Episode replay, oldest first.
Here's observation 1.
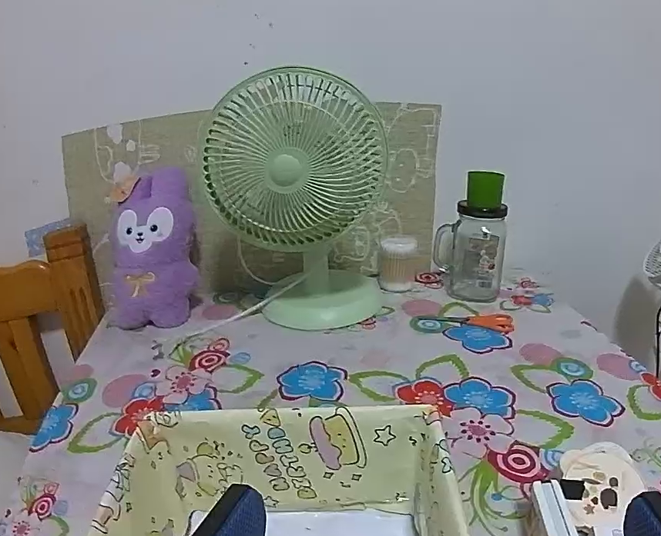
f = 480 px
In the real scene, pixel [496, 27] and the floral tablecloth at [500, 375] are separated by 554 mm, point to point.
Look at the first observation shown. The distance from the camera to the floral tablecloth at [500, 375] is 477 mm.
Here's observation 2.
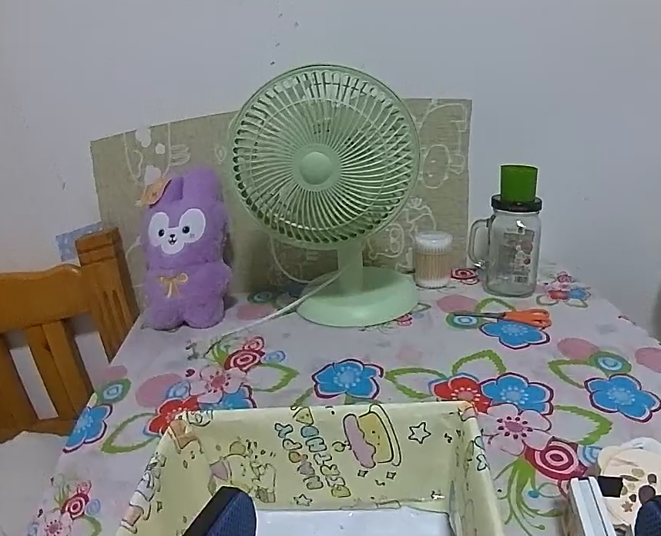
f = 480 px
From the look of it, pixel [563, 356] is 480 mm from the camera.
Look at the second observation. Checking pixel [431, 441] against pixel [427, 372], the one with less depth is pixel [431, 441].
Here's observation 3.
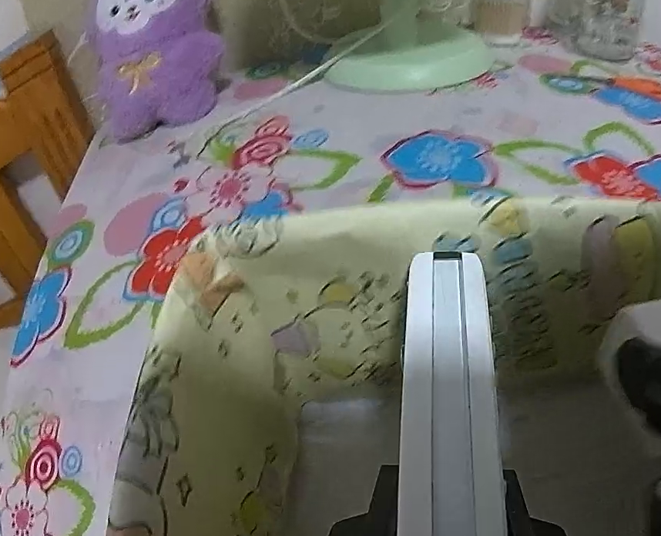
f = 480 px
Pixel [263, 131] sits 391 mm from the camera.
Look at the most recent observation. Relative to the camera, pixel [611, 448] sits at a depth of 148 mm.
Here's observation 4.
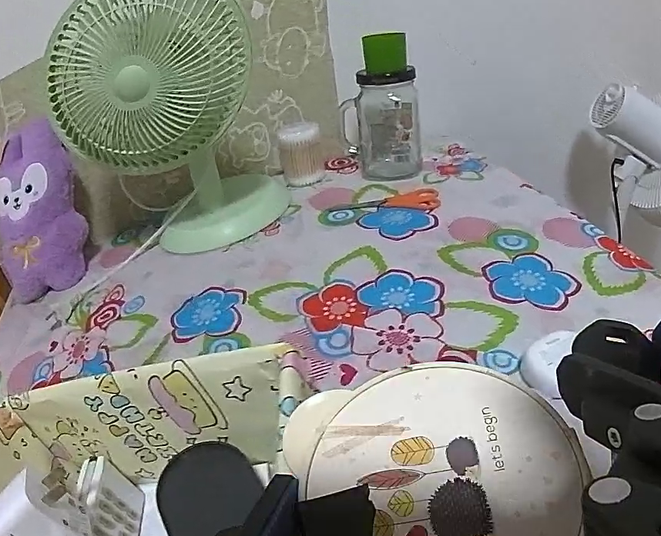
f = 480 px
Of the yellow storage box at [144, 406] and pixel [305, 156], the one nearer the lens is the yellow storage box at [144, 406].
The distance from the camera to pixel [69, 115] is 404 mm.
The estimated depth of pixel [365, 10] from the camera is 608 mm.
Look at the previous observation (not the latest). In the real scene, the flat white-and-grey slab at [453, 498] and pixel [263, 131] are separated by 362 mm, point to point.
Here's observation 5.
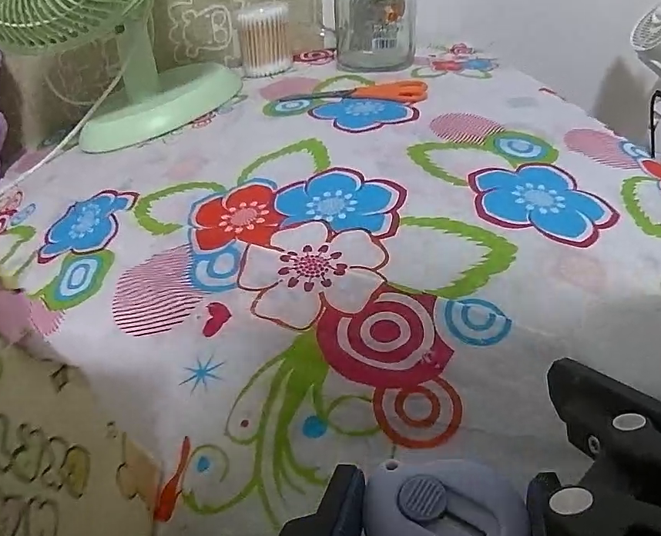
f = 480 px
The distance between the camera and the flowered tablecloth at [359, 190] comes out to 264 mm.
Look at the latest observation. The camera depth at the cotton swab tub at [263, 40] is 456 mm.
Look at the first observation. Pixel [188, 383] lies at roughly 500 mm from the camera.
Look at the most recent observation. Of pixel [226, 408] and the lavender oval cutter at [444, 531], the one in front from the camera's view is the lavender oval cutter at [444, 531].
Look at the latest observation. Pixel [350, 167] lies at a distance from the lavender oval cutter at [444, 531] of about 226 mm.
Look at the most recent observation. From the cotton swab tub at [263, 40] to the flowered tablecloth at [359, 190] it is 290 mm.
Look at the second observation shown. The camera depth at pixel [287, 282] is 771 mm.
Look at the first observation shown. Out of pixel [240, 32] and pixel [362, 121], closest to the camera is pixel [362, 121].
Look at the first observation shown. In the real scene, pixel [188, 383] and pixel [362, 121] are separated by 337 mm, point to point.
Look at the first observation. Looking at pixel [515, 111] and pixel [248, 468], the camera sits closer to pixel [248, 468].
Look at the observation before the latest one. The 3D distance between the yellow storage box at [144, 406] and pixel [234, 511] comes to 76 mm.
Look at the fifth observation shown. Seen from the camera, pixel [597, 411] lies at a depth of 93 mm.
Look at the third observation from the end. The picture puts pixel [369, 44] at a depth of 437 mm.
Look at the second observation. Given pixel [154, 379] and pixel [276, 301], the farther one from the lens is pixel [276, 301].
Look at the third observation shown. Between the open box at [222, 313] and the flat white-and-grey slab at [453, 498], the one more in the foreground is the flat white-and-grey slab.
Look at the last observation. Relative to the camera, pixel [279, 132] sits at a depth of 346 mm.
